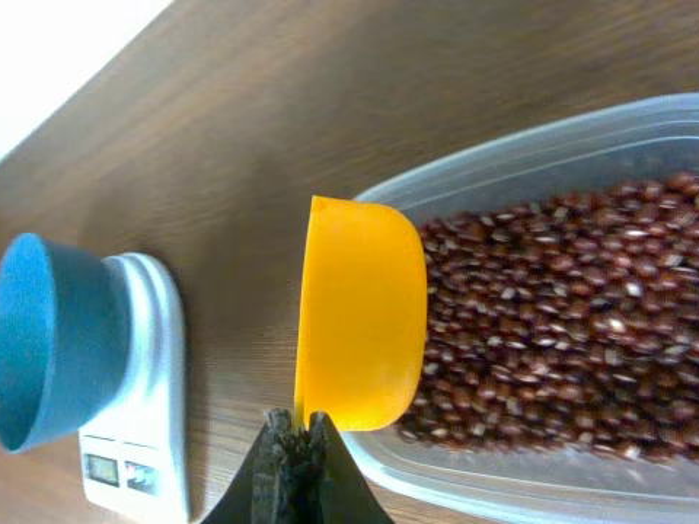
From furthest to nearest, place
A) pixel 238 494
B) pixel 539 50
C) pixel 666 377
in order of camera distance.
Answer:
pixel 539 50, pixel 666 377, pixel 238 494

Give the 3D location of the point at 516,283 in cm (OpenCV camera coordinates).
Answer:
(6.3, 0.8, 18.5)

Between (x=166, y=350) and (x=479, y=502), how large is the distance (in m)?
0.273

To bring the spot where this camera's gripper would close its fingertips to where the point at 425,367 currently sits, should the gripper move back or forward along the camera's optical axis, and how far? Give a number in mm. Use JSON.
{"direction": "forward", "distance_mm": 102}

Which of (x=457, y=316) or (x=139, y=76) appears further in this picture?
(x=139, y=76)

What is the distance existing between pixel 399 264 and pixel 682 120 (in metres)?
0.086

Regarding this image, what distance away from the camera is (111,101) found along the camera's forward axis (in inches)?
20.60

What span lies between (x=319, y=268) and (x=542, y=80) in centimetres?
17.9

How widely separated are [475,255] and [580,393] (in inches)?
2.42

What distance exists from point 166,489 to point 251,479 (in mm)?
335

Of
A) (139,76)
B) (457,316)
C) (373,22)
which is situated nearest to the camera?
(457,316)

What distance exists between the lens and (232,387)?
1.109 ft

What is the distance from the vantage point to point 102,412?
35.7cm

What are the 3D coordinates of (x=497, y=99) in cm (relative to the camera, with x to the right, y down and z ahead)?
(7.3, -8.1, 24.4)

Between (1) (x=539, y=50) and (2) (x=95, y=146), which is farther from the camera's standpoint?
(2) (x=95, y=146)

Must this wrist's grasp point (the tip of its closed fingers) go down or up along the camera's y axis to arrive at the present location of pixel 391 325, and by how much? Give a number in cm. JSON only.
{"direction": "up", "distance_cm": 2.0}

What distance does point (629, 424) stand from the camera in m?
0.167

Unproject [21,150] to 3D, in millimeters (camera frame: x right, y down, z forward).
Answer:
(-532, -181, 715)

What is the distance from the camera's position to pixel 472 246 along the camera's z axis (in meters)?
0.194

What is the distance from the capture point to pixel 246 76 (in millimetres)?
372

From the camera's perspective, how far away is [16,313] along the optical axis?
40.2cm

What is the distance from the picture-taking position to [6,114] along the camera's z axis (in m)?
0.644

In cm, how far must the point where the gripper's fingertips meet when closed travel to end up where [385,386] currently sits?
2.5

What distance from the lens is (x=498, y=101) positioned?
0.797 ft

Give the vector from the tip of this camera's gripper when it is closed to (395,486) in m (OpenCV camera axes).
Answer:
(0.025, 0.047, 0.078)

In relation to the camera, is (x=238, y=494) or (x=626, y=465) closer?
(x=238, y=494)

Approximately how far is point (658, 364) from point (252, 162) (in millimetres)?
281
